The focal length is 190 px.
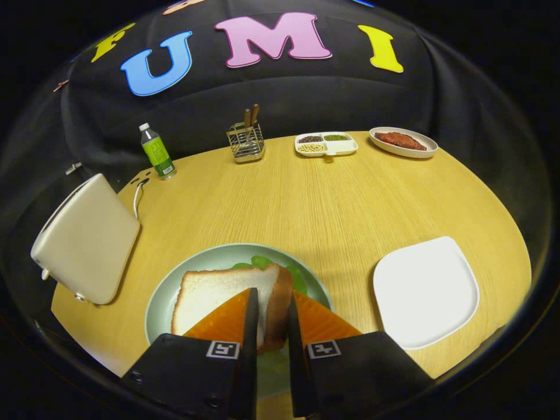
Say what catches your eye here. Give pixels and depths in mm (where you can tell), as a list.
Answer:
- wire metal holder (247, 142)
- desk (333, 204): 283 mm
- white cord (135, 205)
- white divided dish (326, 144): 440 mm
- white tray (426, 291): 140 mm
- oval white dish (403, 142): 394 mm

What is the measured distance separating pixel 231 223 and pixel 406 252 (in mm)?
249

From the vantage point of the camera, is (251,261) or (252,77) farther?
(252,77)

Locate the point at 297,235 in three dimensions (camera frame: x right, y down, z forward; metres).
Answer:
(0.023, 0.039, 0.246)

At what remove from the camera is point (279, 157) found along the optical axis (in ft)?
1.49

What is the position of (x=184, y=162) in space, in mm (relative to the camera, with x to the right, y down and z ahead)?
(-329, -193, 588)

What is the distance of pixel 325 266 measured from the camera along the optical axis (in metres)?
0.20

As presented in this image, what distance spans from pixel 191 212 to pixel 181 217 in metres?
0.02

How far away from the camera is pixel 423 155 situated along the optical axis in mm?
346

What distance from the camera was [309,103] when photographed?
0.54m

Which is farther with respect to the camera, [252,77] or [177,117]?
[177,117]

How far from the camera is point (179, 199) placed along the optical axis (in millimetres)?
377

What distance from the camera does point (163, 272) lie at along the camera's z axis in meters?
0.22

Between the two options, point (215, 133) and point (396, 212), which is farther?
point (215, 133)

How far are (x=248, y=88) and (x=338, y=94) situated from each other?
11.52 inches

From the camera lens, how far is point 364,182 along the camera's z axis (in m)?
0.32

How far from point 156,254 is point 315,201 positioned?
0.27 meters

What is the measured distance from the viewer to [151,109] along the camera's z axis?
1.645ft
